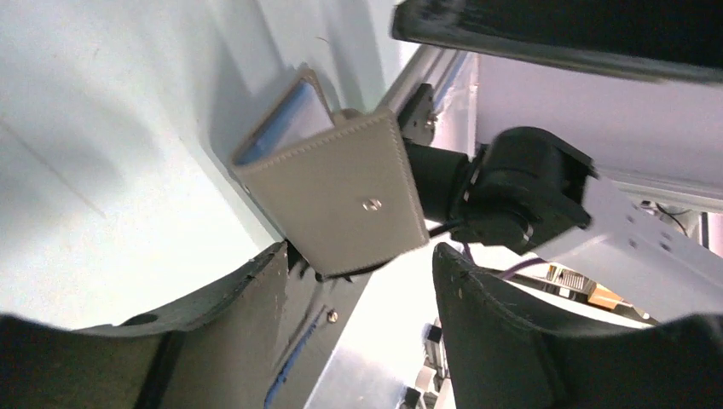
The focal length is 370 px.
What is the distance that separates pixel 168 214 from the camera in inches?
5.95

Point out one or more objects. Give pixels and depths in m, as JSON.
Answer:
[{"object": "pale green table", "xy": [102, 153], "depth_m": 0.124}]

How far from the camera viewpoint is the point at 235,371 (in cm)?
8.8

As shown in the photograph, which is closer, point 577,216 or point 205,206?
point 205,206

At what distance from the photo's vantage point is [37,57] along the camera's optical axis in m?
0.103

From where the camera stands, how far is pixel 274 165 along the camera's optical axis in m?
0.170

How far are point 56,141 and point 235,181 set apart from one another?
2.97 inches

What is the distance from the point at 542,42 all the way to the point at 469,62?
0.441m

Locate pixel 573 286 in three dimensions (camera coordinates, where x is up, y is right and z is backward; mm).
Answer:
(-872, 2231, -3889)

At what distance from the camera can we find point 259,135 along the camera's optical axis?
0.603 feet

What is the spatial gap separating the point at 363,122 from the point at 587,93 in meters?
0.492

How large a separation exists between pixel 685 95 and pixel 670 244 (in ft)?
1.116

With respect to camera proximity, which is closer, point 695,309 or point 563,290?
point 695,309

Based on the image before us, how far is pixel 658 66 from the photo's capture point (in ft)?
0.292

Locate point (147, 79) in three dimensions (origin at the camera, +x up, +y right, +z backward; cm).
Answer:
(4.5, -7.8, -13.1)

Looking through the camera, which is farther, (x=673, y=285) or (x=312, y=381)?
(x=312, y=381)

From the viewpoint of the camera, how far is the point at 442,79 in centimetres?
41.2

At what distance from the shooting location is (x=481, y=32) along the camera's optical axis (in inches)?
3.75
